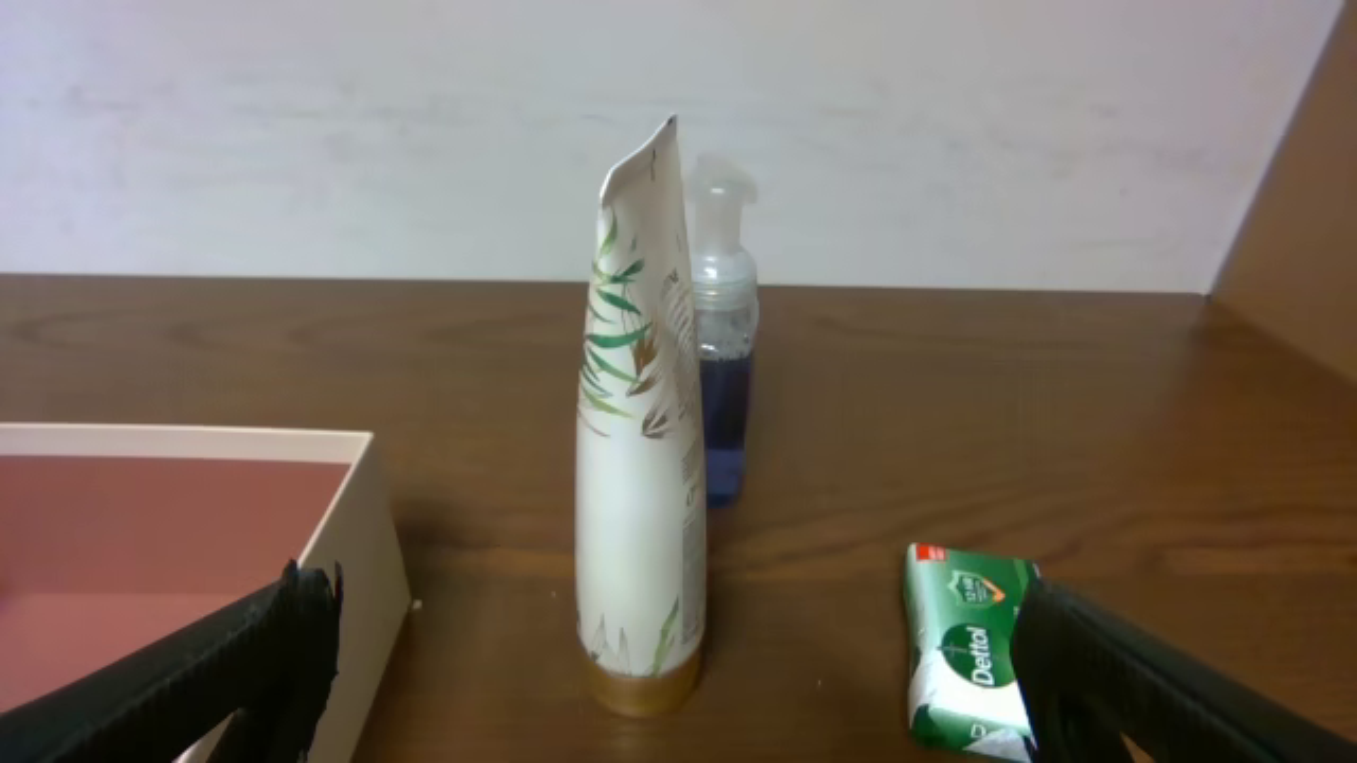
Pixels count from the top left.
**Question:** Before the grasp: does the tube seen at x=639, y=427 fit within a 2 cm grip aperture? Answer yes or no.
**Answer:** No.

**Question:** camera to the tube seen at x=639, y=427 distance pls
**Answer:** Maybe 200 mm.

